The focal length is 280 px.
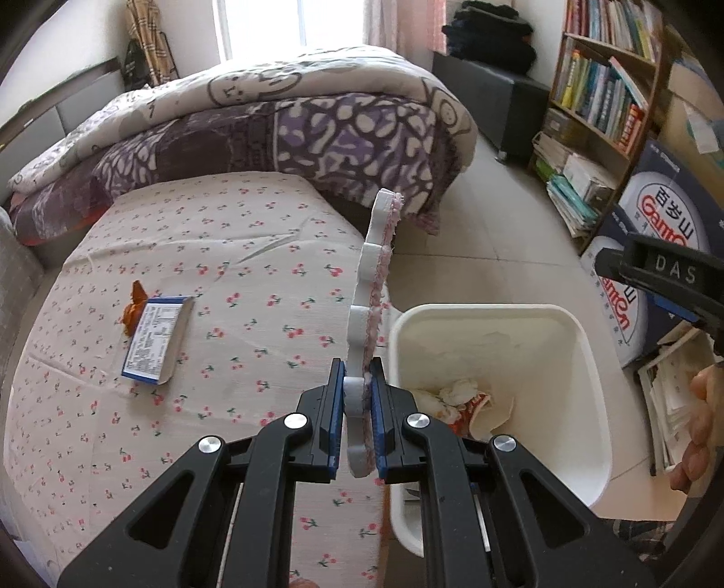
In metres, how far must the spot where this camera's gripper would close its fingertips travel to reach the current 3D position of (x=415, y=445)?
0.06

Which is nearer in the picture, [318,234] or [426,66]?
[318,234]

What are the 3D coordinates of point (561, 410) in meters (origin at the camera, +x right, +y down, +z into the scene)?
(0.242, 0.132, 0.246)

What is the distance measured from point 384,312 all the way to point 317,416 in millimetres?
172

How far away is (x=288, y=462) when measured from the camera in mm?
65

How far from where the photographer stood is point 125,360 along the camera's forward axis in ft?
0.66

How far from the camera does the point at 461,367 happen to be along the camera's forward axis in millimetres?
353

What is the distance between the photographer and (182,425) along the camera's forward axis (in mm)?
189

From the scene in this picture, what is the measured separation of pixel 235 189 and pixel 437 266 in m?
0.46

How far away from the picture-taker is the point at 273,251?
0.29 m

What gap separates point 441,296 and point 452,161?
284mm

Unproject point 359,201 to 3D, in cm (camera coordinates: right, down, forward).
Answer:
(0.4, -16.8, 45.8)

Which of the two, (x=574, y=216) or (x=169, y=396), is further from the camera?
(x=574, y=216)

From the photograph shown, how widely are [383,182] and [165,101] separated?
0.55 metres

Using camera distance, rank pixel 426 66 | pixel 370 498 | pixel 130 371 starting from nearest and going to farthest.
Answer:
1. pixel 370 498
2. pixel 130 371
3. pixel 426 66

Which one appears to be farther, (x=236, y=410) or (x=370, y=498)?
(x=236, y=410)

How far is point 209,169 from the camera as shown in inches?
16.40

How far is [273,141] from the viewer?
1.308ft

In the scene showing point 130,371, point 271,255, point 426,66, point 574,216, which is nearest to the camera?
point 130,371

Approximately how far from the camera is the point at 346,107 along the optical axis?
1.235 ft

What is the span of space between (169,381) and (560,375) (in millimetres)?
418

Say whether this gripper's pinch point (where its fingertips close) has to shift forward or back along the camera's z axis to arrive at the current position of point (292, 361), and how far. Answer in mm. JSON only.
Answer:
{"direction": "forward", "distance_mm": 94}

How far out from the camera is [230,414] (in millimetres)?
198

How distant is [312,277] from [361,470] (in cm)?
20.3

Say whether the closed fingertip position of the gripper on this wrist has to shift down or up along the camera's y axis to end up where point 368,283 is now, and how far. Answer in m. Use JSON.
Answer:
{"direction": "up", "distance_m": 0.041}

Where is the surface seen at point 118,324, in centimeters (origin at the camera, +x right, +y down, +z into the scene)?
(-28.7, 2.9, 24.3)

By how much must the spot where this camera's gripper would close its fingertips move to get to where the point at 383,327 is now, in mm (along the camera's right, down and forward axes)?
(23, -11, 108)
